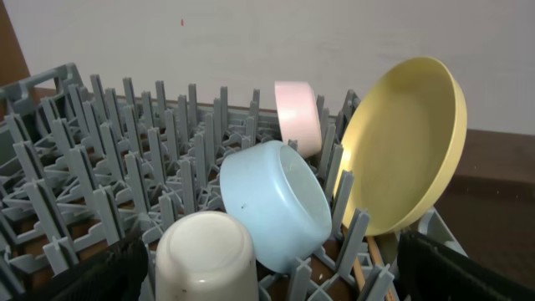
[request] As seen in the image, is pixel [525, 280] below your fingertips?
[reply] Yep.
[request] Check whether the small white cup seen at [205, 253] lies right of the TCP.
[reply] Nope.
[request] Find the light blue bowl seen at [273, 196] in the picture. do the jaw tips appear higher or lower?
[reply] The jaw tips are lower in the picture.
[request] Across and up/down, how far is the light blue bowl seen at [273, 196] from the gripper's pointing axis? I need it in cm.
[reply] You'd move 0.4 centimeters right and 4.5 centimeters down.
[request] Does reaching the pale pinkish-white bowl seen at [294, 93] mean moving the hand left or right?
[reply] Hmm, right.
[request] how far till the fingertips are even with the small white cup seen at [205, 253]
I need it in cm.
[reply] Approximately 4.3 centimeters.
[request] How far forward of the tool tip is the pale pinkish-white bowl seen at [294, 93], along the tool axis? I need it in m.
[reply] 0.274 meters or so.
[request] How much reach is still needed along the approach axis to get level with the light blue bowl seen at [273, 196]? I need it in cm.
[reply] Roughly 9.3 centimeters.
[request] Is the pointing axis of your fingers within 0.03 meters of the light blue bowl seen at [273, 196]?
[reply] Nope.
